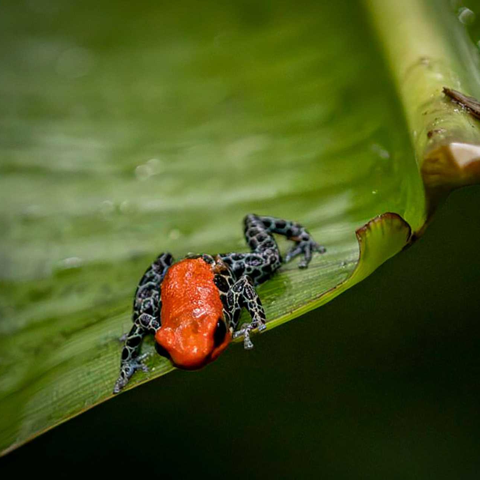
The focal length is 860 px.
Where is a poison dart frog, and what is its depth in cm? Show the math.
Pixel: (207, 297)
Opposite edges: (114, 385), (304, 228)
Size in pixels = √((304 - 114)² + (385 - 228)²) = 246 px
Real size ≈ 2.0 cm
Distance from the camera = focal length × real size / size in pixels = 860 × 2.0 / 246 = 7.0 cm
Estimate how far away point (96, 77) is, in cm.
7.4
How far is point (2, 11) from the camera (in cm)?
7.5
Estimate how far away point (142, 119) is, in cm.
7.1
